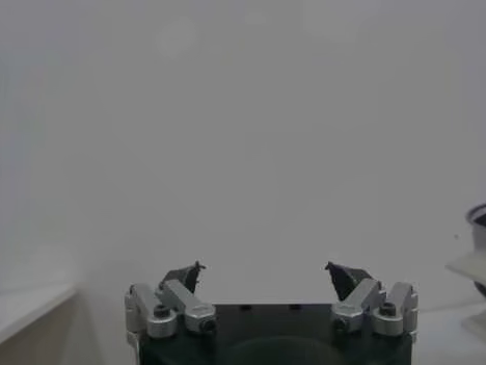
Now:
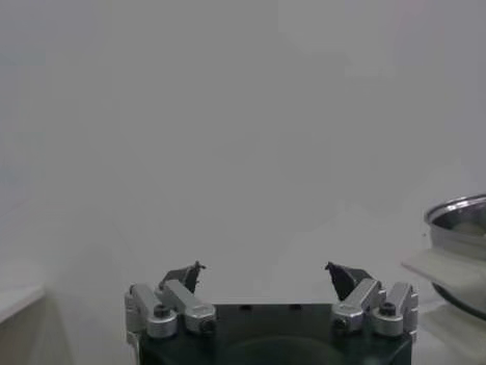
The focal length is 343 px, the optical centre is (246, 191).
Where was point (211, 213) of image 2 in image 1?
[239, 213]
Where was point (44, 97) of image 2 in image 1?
[76, 99]
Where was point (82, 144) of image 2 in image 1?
[112, 145]
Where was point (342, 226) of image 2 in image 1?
[371, 226]
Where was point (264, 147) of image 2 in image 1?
[292, 147]
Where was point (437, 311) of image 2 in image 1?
[483, 314]
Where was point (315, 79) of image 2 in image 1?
[344, 78]
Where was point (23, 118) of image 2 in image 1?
[56, 120]
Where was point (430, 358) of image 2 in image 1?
[468, 362]
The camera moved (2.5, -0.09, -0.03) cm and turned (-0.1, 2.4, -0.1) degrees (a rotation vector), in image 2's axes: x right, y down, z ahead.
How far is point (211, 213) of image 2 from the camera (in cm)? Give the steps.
Same point in image 1: (239, 213)
Lens distortion: small
With the camera's turn undone = (239, 213) rotated by (0.1, -2.4, 0.1) degrees = (225, 212)
Disparity in x = 225 - 211 = 14 px
Pixels from centre = 225 - 246 = -21 px
Depth = (focal length * move right - pixels from centre * move ahead) / disparity = (343 * 2.5 - (-21) * (-0.03)) / 14 = (857.5 - 0.63) / 14 = 856.87 / 14 = 61.2 cm
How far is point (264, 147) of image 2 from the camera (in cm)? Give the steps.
Same point in image 1: (292, 147)
Lens distortion: small
With the camera's turn undone = (292, 147) rotated by (0.1, -2.4, 0.1) degrees = (278, 147)
Disparity in x = 278 - 264 = 14 px
Pixels from centre = 278 - 246 = 32 px
Depth = (focal length * move right - pixels from centre * move ahead) / disparity = (343 * 2.5 - 32 * (-0.03)) / 14 = (857.5 - (-0.96)) / 14 = 858.46 / 14 = 61.3 cm
